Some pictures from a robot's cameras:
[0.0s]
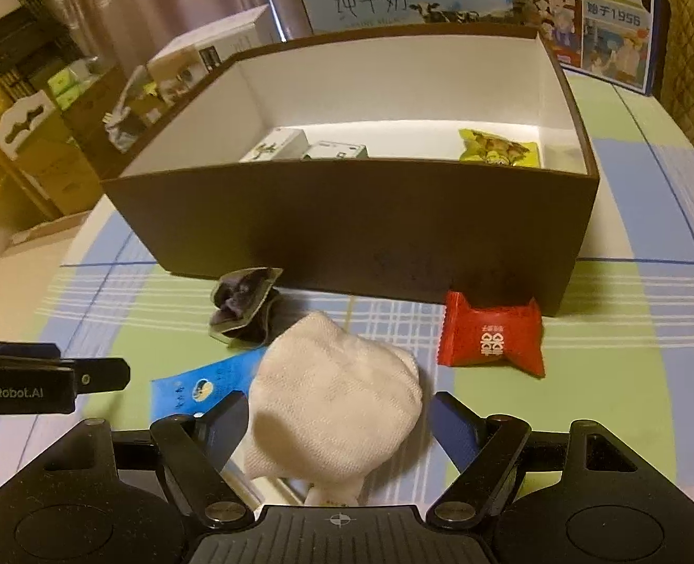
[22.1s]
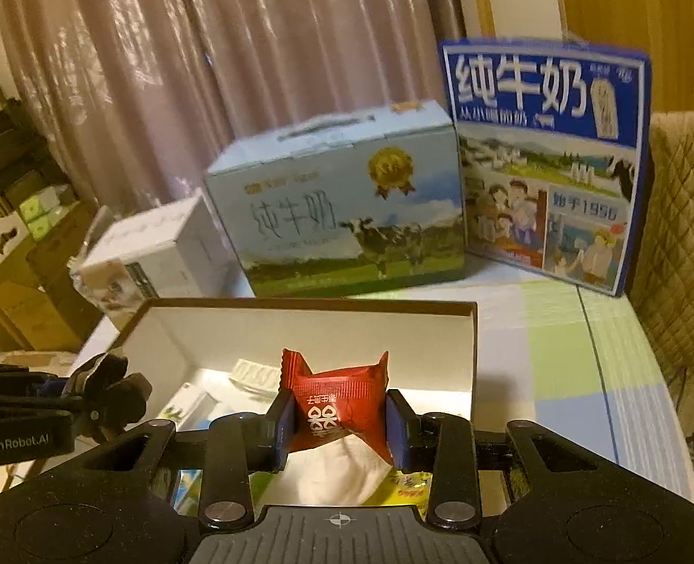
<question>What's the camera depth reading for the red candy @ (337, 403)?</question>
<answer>Maybe 12.9 centimeters.</answer>
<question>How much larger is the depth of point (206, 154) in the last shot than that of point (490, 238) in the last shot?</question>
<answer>Just about 94.8 centimeters.</answer>
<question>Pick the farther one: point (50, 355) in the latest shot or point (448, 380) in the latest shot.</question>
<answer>My answer is point (50, 355) in the latest shot.</answer>
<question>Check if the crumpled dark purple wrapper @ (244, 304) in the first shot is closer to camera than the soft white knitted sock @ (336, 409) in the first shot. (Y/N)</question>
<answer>N</answer>
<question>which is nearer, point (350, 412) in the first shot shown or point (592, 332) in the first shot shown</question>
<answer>Should be point (350, 412) in the first shot shown.</answer>
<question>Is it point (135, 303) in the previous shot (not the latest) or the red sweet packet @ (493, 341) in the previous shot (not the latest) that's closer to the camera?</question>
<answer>The red sweet packet @ (493, 341) in the previous shot (not the latest) is nearer the lens.</answer>
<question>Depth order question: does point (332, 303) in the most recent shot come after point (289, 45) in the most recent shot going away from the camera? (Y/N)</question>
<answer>N</answer>
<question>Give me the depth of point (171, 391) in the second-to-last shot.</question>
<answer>Looks like 26.3 centimeters.</answer>
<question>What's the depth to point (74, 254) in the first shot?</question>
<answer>Somewhere near 43.4 centimeters.</answer>
